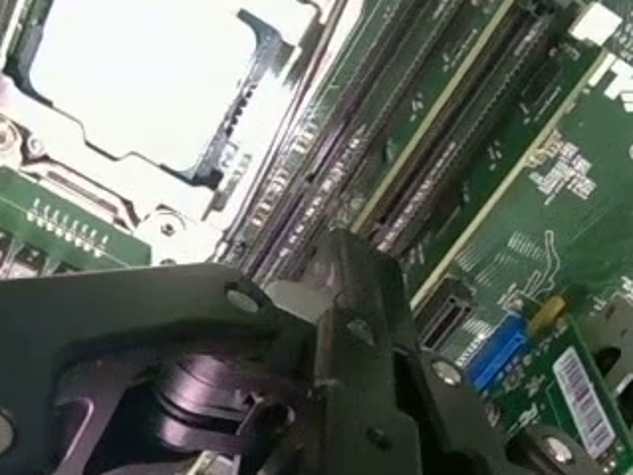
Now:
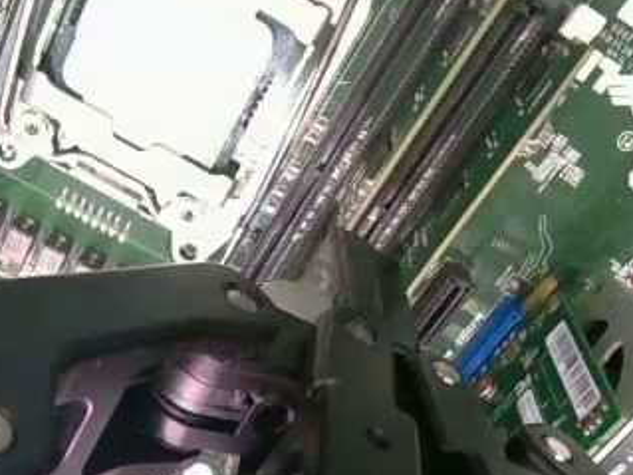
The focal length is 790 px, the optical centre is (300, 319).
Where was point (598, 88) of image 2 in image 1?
[610, 93]
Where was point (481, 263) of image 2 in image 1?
[482, 280]
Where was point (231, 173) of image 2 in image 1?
[213, 184]
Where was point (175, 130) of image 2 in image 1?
[152, 136]
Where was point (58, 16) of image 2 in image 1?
[24, 15]
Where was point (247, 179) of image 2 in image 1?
[230, 191]
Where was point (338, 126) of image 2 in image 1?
[328, 133]
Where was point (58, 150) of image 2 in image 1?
[27, 159]
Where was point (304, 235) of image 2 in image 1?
[293, 251]
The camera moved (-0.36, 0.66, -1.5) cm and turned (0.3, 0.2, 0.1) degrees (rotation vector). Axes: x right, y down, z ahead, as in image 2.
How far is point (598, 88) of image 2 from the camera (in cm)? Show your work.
In image 1: (610, 93)
Lens distortion: small
With the camera's turn undone = (610, 93) rotated by (-0.3, -0.2, -0.1) degrees = (606, 97)
Parallax in y = 97 - 88 = 9 px, too small to triangulate
Depth by eye ≈ 19.5 cm
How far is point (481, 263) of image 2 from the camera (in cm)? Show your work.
In image 1: (482, 280)
Lens distortion: small
With the camera's turn undone = (482, 280) rotated by (-0.3, -0.2, -0.1) degrees = (479, 284)
Parallax in y = 284 - 263 = 21 px
Pixels from centre = 284 - 319 = -35 px
Depth = (focal length · move down - pixels from centre · move ahead) / parallax = (790 · 0.66 - (-35) · (-1.5)) / 21 = (521.4 - 52.5) / 21 = 468.9 / 21 = 22.3 cm
